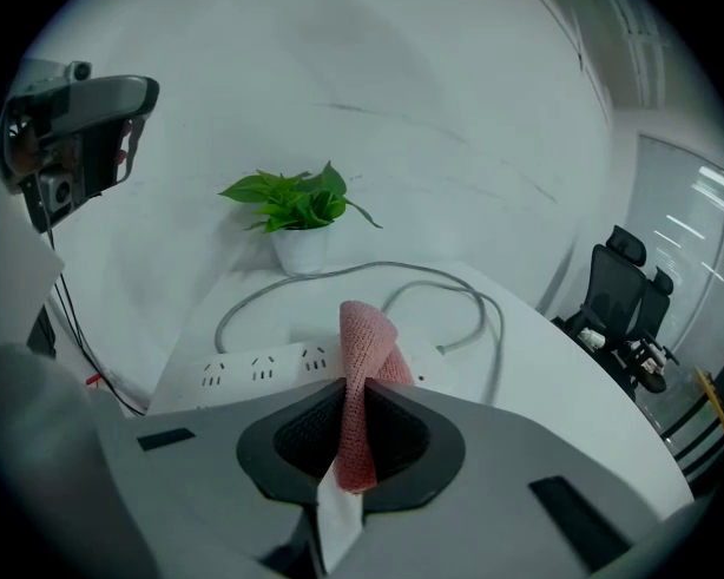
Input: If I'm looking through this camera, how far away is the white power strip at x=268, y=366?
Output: That's 5 inches.
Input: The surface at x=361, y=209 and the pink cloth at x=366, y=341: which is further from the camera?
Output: It's the surface at x=361, y=209.
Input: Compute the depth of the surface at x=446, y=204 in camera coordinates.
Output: Close to 15 inches.
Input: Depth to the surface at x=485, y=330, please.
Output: Depth: 9 inches.
